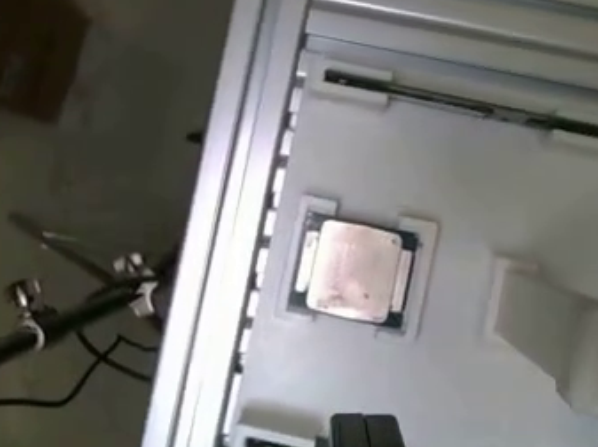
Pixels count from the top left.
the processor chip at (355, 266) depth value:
31.7 cm
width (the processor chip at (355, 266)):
5.0 cm
